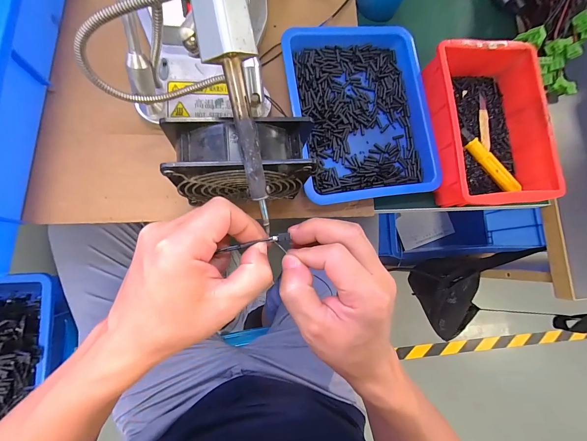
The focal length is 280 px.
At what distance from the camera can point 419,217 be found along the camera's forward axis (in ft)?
3.412

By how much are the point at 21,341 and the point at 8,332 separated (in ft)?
0.075

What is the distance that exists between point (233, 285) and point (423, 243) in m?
1.027

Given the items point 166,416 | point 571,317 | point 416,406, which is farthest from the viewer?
point 571,317

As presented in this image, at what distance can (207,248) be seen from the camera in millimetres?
185

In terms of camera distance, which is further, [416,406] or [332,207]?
[332,207]

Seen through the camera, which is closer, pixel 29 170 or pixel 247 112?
pixel 247 112

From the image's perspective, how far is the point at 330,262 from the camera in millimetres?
210

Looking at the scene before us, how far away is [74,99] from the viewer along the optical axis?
31.8cm

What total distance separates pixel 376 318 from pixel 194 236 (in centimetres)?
13.6

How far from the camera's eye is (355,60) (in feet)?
1.204

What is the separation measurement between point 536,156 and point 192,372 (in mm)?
568

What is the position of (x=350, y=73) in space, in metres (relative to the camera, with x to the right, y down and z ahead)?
(0.074, -0.190, 0.367)

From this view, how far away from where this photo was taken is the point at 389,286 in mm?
214

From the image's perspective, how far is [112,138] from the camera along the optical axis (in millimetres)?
318

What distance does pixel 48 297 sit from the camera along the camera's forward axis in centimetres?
46.4

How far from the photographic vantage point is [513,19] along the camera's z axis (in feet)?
1.408

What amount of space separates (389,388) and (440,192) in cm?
23.3

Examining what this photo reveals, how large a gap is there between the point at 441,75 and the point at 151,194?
0.368 m

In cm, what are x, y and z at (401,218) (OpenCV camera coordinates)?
(39.5, -0.8, 103.9)

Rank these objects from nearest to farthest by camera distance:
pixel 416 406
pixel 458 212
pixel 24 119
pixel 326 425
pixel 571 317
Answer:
pixel 416 406, pixel 24 119, pixel 326 425, pixel 571 317, pixel 458 212

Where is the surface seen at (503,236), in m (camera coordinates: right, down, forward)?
(0.768, 0.060, 1.044)

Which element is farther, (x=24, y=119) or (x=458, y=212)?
(x=458, y=212)
